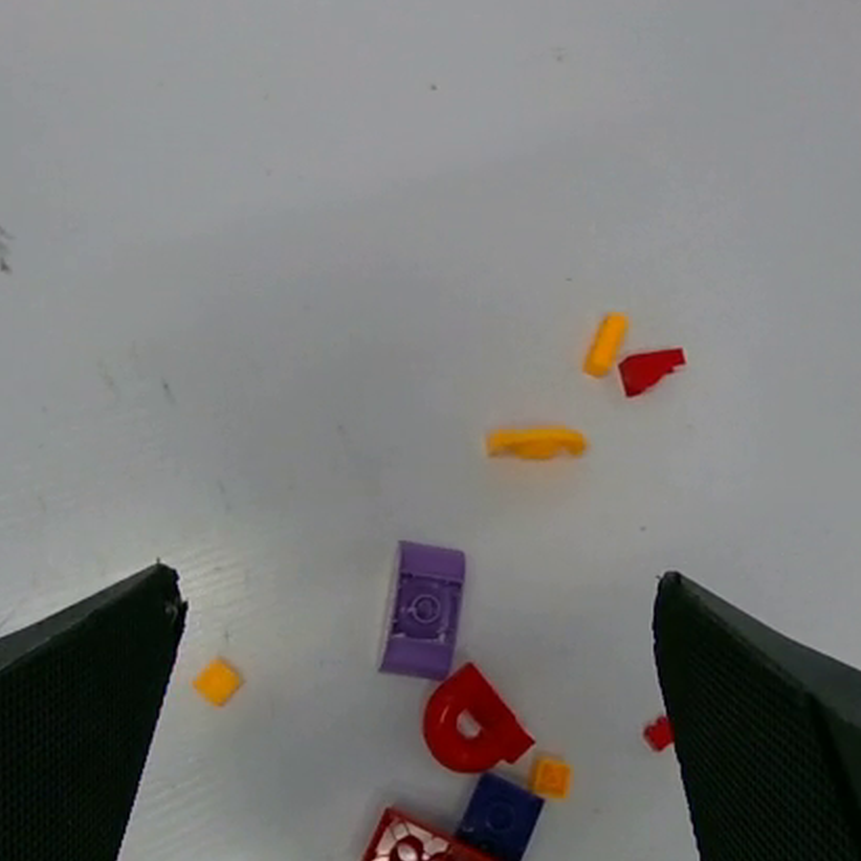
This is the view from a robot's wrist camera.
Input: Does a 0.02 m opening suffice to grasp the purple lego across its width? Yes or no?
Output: No.
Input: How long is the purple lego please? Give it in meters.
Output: 0.059 m.
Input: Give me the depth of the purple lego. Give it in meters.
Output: 0.381 m.
